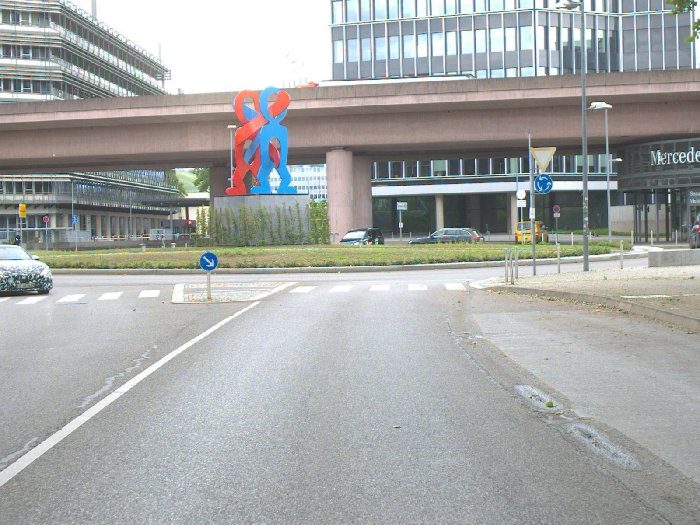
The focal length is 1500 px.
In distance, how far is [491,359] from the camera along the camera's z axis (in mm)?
18458

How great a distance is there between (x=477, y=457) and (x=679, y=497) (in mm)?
1776

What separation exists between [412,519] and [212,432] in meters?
3.86

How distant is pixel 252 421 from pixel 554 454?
2.81m

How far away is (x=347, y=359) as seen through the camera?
1811 centimetres

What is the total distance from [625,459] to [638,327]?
12755 millimetres

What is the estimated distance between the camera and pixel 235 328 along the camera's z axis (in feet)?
78.7

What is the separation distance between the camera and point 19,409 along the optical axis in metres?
13.2

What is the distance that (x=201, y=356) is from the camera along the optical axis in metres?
18.6

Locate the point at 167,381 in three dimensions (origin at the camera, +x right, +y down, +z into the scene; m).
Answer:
(-1.88, 1.22, 15.50)

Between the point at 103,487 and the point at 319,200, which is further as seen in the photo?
the point at 319,200

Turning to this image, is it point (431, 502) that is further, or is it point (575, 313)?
point (575, 313)

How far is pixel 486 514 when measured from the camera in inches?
327

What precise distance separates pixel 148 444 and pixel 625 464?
3.42 metres

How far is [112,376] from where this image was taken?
52.9ft

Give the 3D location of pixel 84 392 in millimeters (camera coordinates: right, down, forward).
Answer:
(-2554, 1244, 14425)

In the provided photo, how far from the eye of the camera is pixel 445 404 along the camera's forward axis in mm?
13558

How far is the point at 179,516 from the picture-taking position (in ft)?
26.8

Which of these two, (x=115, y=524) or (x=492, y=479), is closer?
(x=115, y=524)

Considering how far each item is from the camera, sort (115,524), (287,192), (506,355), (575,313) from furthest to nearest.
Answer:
(287,192) > (575,313) > (506,355) > (115,524)

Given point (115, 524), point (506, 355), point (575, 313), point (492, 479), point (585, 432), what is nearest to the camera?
point (115, 524)

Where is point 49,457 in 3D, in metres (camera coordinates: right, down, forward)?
(-2.05, 1.33, 10.28)

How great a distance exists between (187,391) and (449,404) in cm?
274
